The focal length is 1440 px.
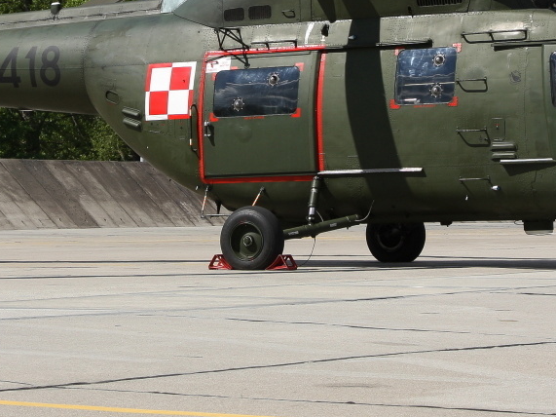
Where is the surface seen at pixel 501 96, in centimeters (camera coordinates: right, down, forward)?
(259, -129, 1674)

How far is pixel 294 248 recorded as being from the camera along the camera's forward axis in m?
24.5

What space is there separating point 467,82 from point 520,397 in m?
9.97

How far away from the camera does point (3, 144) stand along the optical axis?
202 ft

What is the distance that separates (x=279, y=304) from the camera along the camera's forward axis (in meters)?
12.3

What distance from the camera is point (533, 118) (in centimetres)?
1669

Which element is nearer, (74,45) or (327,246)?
(74,45)

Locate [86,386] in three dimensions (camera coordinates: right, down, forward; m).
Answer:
(-1.00, 0.92, 7.52)

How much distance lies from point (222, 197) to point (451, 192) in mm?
3083

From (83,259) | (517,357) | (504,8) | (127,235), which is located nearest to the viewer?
(517,357)

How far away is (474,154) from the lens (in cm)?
1694

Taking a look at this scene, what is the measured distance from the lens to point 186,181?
19.0 m

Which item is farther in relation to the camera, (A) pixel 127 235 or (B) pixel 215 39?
(A) pixel 127 235

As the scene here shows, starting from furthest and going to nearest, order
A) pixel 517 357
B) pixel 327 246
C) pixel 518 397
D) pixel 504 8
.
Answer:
pixel 327 246
pixel 504 8
pixel 517 357
pixel 518 397

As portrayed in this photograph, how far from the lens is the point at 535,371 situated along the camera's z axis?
8.16 metres

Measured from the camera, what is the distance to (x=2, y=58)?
19450 mm

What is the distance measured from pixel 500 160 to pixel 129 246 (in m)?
11.4

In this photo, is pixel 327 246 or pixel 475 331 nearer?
pixel 475 331

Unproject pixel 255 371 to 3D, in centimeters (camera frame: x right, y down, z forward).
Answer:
(-13, 91, 814)

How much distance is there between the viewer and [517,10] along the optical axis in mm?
16863

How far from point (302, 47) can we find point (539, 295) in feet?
18.4

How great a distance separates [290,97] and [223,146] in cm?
110

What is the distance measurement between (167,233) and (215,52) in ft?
59.5
